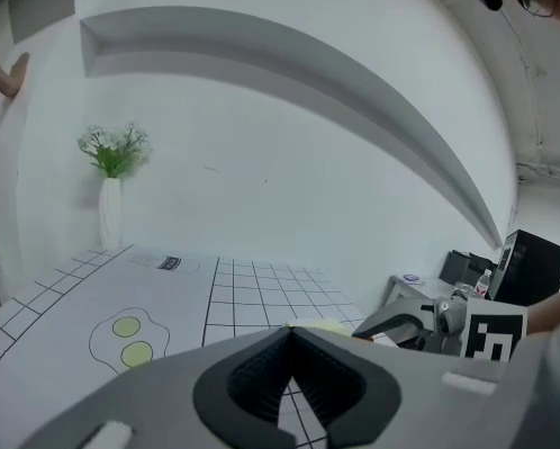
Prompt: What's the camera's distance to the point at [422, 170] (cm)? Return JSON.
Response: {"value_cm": 72.1}

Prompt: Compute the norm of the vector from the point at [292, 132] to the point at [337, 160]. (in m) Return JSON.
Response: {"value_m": 0.192}

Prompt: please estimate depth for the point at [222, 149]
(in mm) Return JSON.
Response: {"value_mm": 499}

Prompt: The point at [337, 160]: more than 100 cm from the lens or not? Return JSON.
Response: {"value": false}

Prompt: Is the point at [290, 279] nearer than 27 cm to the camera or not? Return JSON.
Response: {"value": false}

